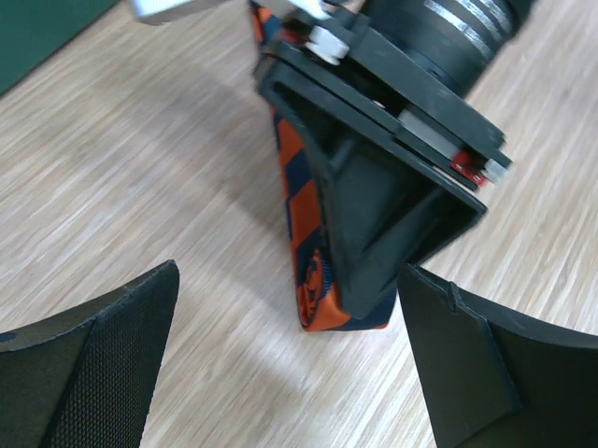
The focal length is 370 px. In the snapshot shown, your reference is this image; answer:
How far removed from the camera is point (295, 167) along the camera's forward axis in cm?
23.0

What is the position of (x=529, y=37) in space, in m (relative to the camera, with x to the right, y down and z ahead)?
(0.200, -0.164, 0.316)

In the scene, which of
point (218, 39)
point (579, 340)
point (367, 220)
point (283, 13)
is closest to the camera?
point (579, 340)

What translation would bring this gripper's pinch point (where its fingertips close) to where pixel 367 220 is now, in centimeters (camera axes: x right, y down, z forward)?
(3.2, -2.0, 0.5)

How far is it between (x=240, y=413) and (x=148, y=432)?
4.7 centimetres

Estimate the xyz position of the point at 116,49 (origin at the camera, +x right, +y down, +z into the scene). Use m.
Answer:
(-0.126, -0.122, 0.250)

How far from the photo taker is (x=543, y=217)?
10.21 inches

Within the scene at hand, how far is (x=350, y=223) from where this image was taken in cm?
15.4

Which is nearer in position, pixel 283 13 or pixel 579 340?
pixel 579 340

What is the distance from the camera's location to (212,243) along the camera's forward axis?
0.219 m

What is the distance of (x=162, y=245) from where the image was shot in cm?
21.4

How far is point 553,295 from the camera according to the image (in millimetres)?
242

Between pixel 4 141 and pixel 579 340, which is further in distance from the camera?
pixel 4 141

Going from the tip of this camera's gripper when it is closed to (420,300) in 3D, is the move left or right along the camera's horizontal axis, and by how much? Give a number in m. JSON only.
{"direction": "right", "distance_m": 0.045}

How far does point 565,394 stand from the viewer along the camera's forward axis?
61 millimetres

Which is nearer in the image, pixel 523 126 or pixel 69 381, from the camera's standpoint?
pixel 69 381

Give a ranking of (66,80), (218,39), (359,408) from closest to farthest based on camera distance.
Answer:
1. (359,408)
2. (66,80)
3. (218,39)

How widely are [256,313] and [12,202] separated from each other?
15.4 cm

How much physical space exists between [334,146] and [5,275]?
0.192 m

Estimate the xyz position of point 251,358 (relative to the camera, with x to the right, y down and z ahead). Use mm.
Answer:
(-26, 73, 202)

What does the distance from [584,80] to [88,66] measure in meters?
0.389

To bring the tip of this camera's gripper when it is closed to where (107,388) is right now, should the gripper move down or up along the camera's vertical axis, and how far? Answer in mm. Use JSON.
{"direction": "down", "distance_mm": 22}

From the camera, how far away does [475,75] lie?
131mm

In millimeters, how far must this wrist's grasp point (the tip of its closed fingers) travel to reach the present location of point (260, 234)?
80

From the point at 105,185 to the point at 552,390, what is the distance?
231mm

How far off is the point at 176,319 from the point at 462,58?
0.183m

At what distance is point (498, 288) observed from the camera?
0.780 ft
